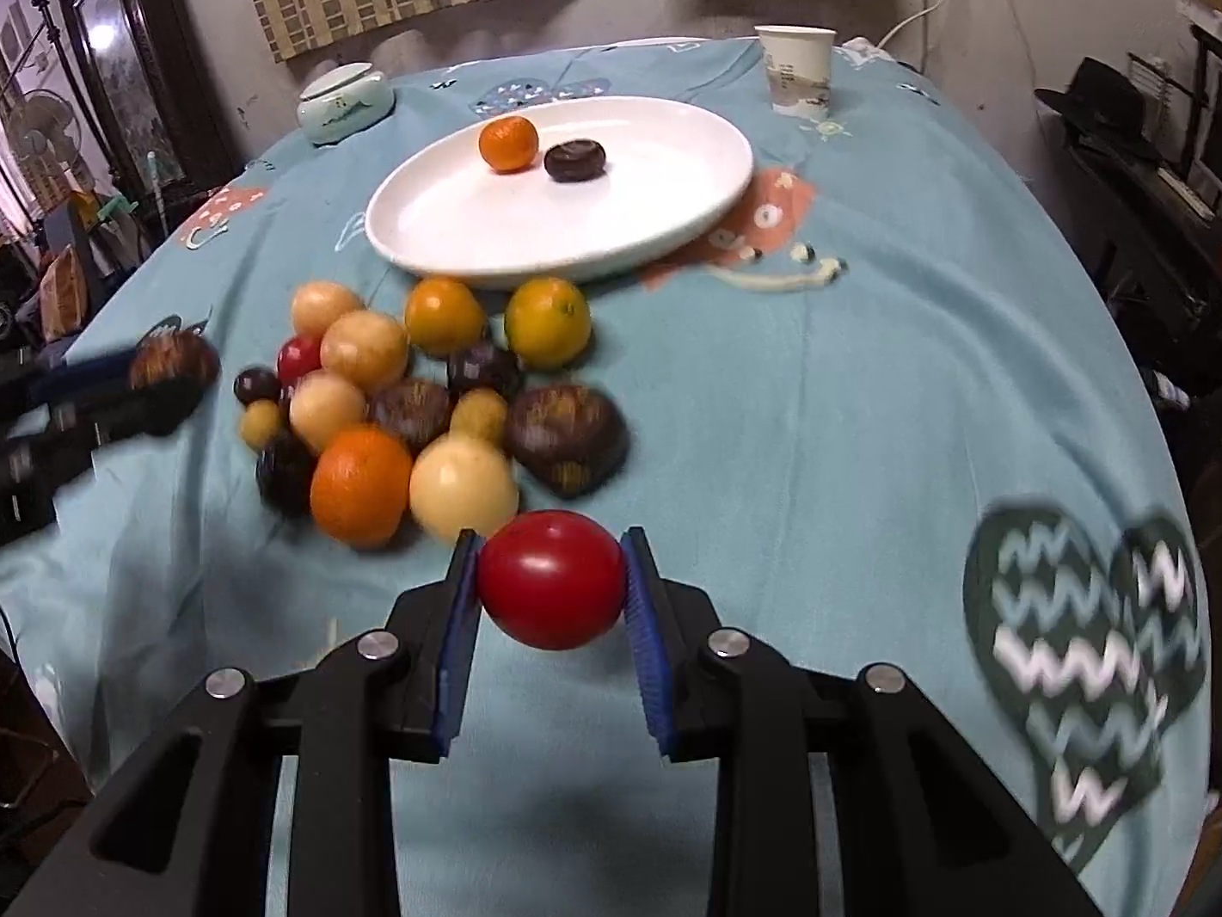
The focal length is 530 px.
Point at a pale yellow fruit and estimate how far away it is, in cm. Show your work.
Position in the image: (459, 483)
Opposite edges: (409, 496), (511, 476)
Span in pixels = sqrt((511 - 409)**2 + (496 - 476)**2) = 104 px
True span ~ 3.7 cm
Distance = focal length * true span / span in pixels = 530 * 3.7 / 104 = 18.9 cm
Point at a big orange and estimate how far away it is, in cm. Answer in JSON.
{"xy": [359, 491], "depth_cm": 17.4}
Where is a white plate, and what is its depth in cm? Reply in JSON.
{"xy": [679, 164], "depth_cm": 33.5}
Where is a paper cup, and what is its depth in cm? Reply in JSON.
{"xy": [794, 52], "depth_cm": 33.4}
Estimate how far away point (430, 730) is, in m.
0.062
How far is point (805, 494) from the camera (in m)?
0.172
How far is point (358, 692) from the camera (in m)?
0.064
